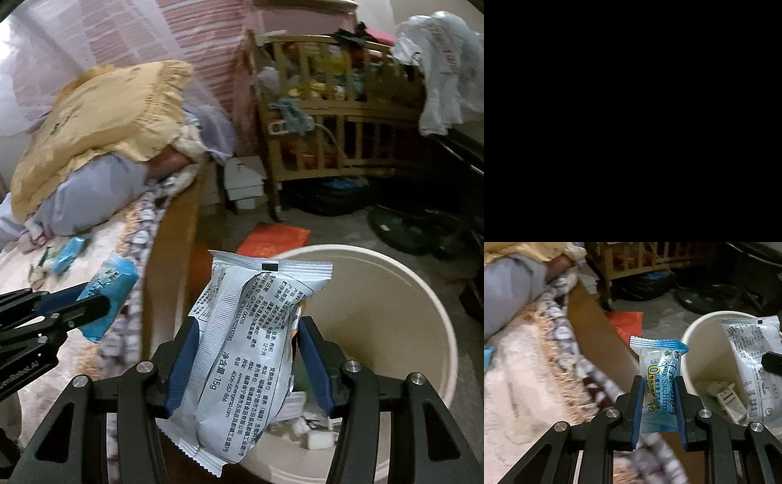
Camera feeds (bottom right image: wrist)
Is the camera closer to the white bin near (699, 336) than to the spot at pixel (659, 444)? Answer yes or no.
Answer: No.
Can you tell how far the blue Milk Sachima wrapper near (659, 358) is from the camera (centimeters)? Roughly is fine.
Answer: 12 cm.
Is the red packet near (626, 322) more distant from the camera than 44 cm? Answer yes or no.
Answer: Yes.
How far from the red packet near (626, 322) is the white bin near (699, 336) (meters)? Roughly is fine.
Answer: Around 0.54 m, point to point.
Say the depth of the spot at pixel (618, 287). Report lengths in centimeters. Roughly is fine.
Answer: Looks like 98 cm.
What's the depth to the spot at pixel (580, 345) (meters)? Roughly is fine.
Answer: Somewhere near 0.27 m.
